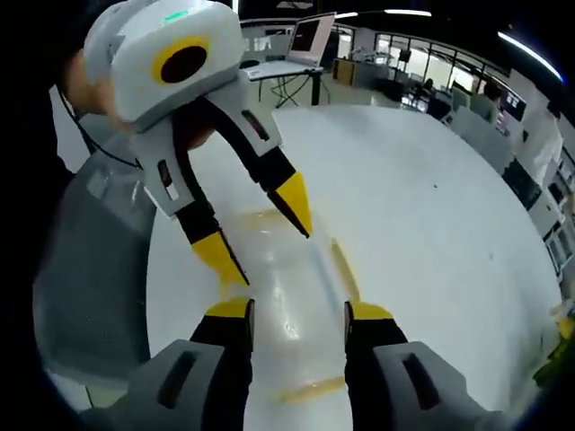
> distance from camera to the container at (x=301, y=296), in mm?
About 216 mm.
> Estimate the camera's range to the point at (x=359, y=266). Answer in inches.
It's about 9.4 in away.
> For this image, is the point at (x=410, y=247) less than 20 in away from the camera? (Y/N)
Y
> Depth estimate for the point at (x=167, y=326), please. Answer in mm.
Depth: 179 mm.
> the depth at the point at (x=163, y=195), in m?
Close to 0.095 m.
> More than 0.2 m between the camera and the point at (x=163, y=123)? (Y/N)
N
